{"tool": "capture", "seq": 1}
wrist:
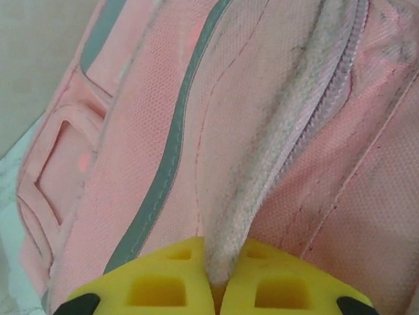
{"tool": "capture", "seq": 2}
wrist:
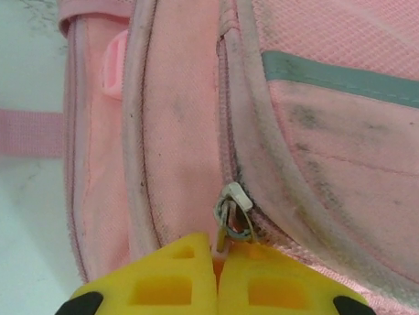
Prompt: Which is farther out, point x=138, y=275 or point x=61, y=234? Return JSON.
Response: {"result": "point x=61, y=234"}

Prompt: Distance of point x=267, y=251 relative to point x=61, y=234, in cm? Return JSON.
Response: {"result_cm": 14.2}

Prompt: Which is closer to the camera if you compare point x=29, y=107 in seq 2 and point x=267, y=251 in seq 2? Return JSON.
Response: {"result": "point x=267, y=251 in seq 2"}

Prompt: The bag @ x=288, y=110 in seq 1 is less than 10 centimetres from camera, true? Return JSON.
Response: {"result": true}

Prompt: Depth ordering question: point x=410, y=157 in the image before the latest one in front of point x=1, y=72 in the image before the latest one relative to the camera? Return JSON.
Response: {"result": true}

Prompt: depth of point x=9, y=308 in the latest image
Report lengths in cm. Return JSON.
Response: {"result_cm": 17.5}

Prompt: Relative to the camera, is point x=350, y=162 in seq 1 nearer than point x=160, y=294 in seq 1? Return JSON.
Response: {"result": false}

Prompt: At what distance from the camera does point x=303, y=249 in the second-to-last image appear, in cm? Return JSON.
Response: {"result_cm": 11.3}

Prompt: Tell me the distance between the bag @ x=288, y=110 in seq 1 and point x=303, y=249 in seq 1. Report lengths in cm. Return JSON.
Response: {"result_cm": 5.2}

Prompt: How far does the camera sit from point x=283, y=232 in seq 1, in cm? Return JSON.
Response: {"result_cm": 11.4}

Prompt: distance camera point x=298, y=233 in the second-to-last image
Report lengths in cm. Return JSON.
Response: {"result_cm": 11.3}

